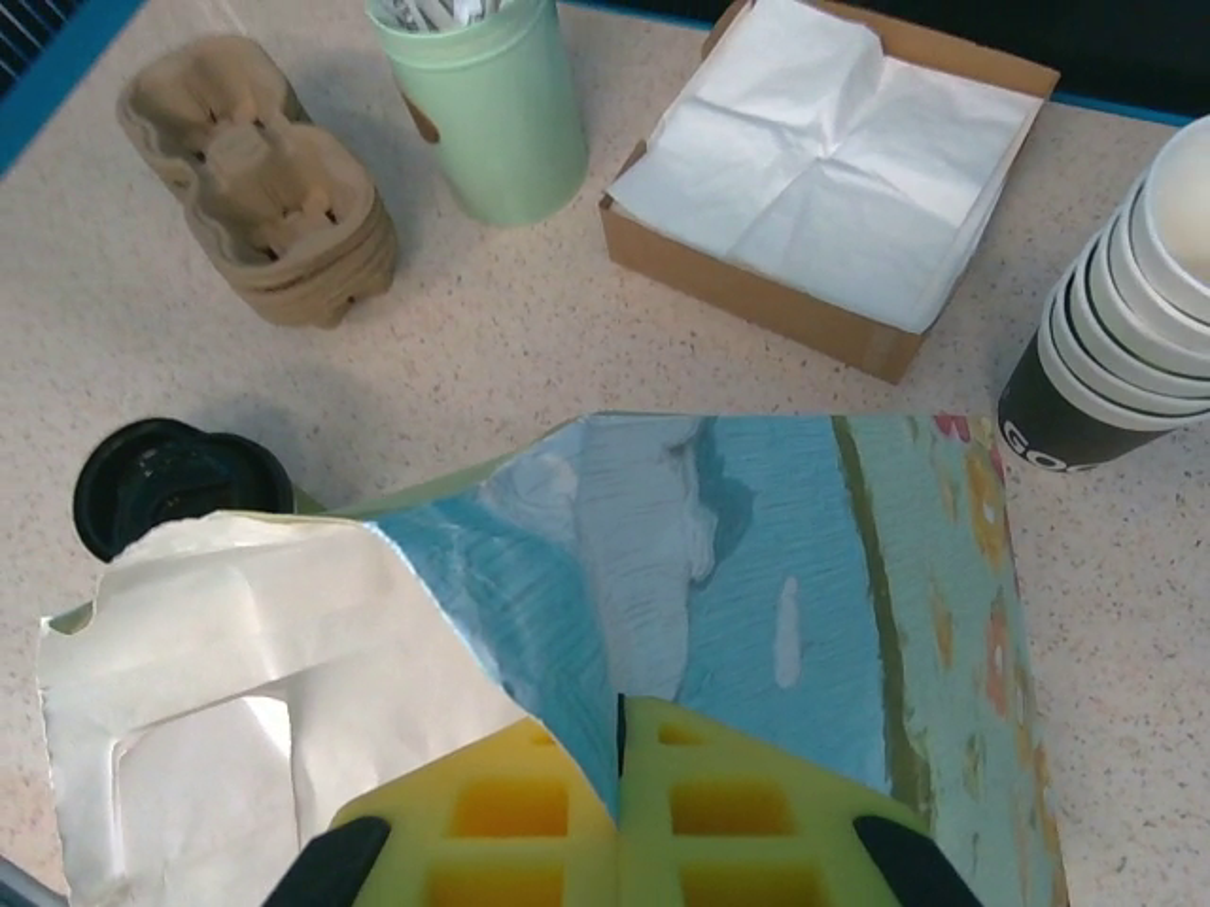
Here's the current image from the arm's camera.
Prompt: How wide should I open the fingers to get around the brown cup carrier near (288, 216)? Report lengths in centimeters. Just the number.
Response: 10.2

